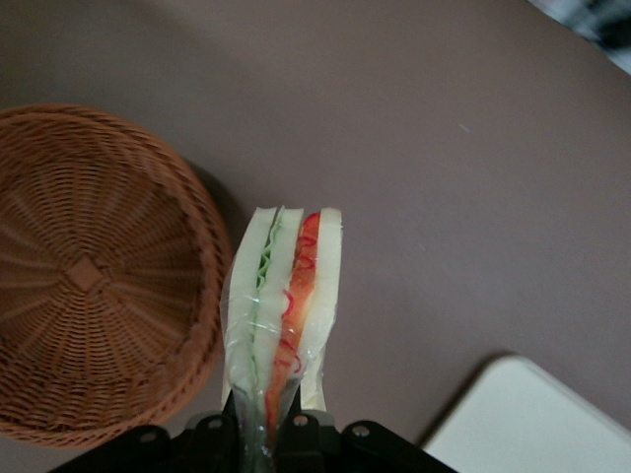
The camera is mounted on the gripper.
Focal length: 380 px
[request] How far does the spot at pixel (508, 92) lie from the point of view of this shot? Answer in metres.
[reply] 0.356 m
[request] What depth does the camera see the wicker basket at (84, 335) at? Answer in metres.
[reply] 0.359 m
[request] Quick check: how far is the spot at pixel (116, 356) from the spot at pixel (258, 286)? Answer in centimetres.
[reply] 27.9 cm
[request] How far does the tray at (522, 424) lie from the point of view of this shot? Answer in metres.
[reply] 0.379 m
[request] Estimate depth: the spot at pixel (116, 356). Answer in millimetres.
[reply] 363 mm
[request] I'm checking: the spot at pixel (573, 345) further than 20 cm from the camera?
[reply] yep
